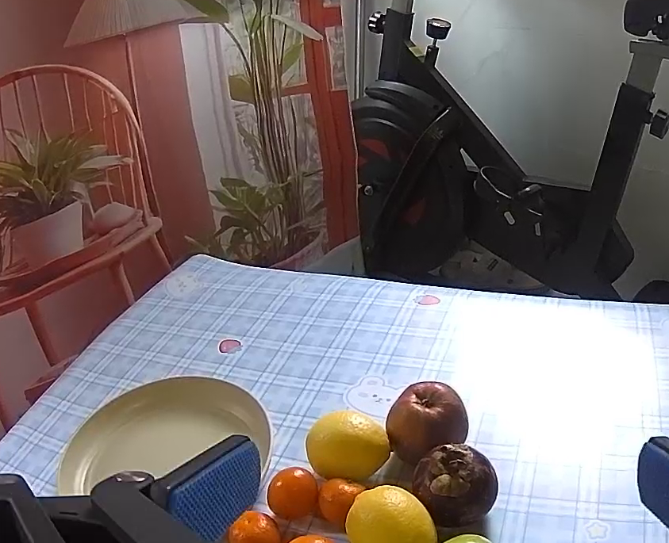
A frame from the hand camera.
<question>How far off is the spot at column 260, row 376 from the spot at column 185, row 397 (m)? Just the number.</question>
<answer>0.080</answer>
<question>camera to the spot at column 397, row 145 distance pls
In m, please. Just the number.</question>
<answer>1.382</answer>
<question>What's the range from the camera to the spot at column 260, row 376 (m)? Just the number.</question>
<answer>0.578</answer>
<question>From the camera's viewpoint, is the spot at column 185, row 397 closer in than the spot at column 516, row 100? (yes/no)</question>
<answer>Yes</answer>
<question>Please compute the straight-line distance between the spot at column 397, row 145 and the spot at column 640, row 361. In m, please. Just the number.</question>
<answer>0.968</answer>
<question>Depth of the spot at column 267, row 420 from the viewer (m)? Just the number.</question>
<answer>0.478</answer>
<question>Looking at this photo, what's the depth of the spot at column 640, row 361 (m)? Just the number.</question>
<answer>0.504</answer>
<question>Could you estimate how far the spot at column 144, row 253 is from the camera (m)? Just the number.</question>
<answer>1.107</answer>
